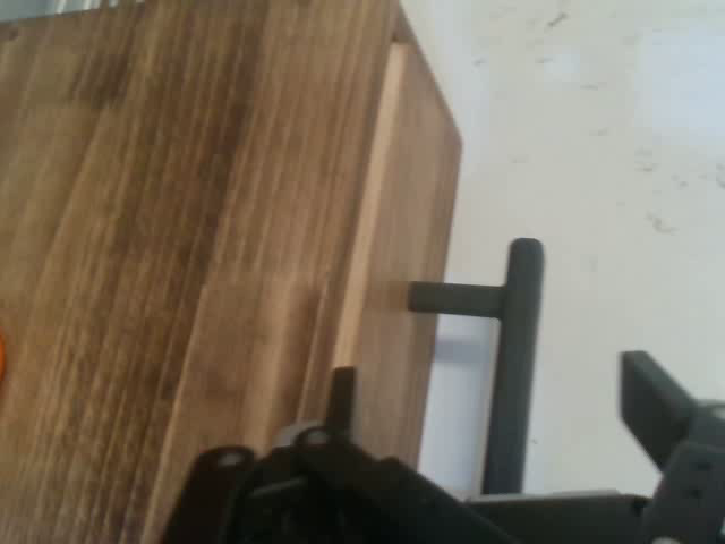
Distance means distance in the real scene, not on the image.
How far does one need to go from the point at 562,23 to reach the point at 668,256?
5.82 inches

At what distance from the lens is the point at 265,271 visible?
0.781 ft

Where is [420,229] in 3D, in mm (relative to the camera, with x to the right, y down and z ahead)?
(26, -19, 306)

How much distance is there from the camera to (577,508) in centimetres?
11.2

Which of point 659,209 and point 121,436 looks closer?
point 121,436

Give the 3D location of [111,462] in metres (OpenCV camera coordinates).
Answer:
(-0.086, 0.065, 0.235)

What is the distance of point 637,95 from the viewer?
1.173ft

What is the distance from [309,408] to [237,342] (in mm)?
35

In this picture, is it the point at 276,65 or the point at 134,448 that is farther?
the point at 276,65

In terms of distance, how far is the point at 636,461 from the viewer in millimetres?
304

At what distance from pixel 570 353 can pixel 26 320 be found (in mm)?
237

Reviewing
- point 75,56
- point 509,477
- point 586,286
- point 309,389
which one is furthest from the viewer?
point 586,286

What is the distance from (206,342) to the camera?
237mm

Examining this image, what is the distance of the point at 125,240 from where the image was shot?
0.26 m

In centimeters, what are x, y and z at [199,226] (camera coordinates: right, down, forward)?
(-6.0, -1.7, 25.2)

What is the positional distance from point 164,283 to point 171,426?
5.2 centimetres

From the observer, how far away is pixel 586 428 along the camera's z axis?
1.034ft

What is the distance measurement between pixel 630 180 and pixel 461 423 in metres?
0.15

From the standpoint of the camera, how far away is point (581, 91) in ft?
1.21

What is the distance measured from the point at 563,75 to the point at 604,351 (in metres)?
0.15

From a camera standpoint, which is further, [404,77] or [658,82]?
[658,82]

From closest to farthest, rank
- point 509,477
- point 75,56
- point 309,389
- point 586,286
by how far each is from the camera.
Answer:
1. point 309,389
2. point 509,477
3. point 75,56
4. point 586,286

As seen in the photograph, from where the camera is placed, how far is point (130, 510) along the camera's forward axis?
228mm
